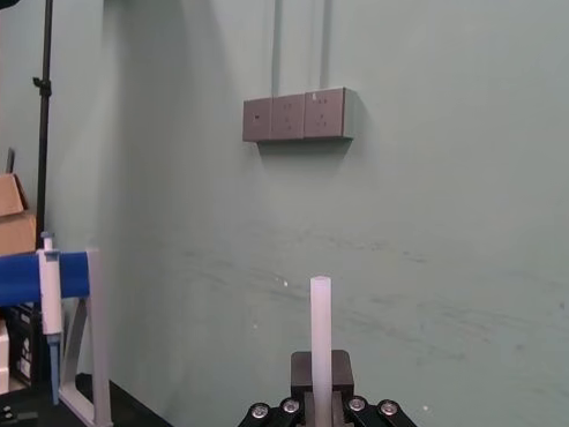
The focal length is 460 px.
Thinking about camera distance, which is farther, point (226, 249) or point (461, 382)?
point (226, 249)

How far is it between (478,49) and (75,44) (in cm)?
151.3

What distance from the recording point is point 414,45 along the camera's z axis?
0.724m

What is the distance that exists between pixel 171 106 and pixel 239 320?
59.7cm

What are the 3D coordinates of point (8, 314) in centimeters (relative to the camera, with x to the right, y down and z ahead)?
(-109.7, 40.2, 182.2)

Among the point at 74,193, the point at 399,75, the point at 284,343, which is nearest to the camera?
the point at 399,75

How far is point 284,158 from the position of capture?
930 millimetres

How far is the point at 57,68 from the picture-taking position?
5.889 feet

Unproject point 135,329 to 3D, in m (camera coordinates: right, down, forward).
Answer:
(-0.443, 0.345, 1.366)

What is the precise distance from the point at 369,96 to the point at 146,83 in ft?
2.567

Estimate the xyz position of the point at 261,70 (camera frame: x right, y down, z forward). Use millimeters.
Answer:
(-49, -308, 974)

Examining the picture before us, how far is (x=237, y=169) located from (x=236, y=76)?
0.695 feet

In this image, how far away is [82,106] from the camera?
5.341ft

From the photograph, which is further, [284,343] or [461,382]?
[284,343]

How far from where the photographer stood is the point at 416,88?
723 mm

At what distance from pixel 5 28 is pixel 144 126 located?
167.1 cm

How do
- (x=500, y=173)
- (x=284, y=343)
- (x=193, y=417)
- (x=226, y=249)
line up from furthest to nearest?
1. (x=193, y=417)
2. (x=226, y=249)
3. (x=284, y=343)
4. (x=500, y=173)

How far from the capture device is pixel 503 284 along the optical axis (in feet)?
2.078

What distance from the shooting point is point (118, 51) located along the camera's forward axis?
1434 millimetres

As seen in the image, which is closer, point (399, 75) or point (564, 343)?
point (564, 343)

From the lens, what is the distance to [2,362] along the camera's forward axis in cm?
164.5

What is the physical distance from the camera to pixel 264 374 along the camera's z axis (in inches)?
38.47

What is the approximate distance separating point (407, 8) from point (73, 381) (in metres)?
0.868
